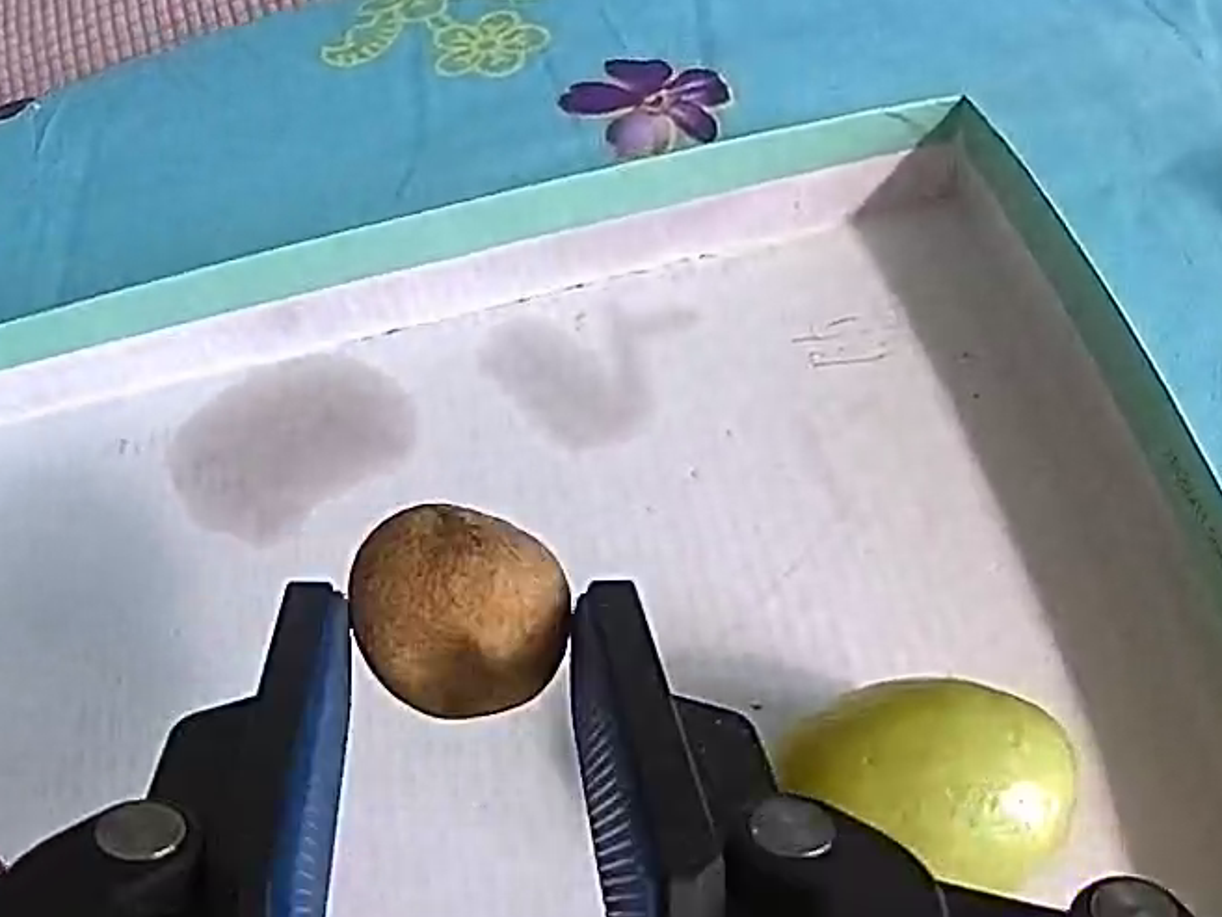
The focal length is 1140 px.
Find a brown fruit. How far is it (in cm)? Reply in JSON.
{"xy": [456, 601], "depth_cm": 12.0}
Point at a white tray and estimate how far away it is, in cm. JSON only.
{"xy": [808, 408], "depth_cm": 23.4}
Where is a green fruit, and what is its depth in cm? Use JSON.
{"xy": [953, 769], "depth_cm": 14.3}
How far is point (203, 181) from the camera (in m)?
0.340
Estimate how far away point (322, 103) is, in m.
0.351
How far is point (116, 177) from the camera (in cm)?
35.3
